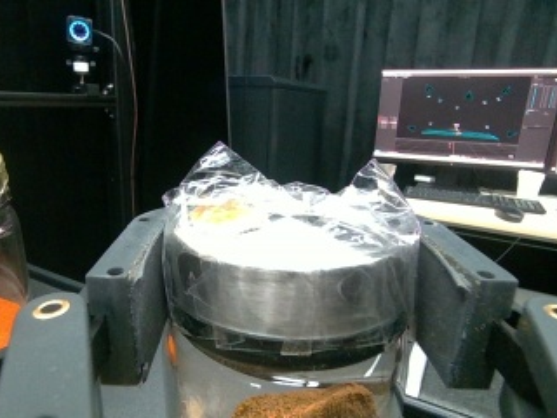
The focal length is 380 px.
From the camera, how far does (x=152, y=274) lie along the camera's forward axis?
3.13 inches

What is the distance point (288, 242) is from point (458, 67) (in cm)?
208.0

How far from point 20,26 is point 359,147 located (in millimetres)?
1640

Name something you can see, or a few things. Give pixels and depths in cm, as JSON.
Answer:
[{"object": "keyboard", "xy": [477, 199], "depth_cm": 158.4}, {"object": "lid", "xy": [289, 262], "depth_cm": 7.2}]

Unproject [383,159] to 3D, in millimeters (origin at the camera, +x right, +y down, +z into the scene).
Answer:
(501, -238, 1862)

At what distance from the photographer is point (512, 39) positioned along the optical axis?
5.707 feet

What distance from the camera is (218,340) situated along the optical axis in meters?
0.074

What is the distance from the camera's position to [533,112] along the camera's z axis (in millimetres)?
1600

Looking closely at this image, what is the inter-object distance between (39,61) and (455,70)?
1599 millimetres

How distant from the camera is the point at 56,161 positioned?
1.177 metres

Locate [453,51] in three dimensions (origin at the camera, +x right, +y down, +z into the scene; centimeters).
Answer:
(82.2, -74.5, 185.0)

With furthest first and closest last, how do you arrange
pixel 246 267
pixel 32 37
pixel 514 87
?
pixel 514 87, pixel 32 37, pixel 246 267

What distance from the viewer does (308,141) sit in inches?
79.63

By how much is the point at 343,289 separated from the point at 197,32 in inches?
48.05

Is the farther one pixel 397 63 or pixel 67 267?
pixel 397 63

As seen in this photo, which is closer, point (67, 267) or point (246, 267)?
point (246, 267)

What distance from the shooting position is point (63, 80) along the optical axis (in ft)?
3.761

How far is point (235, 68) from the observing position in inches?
90.78
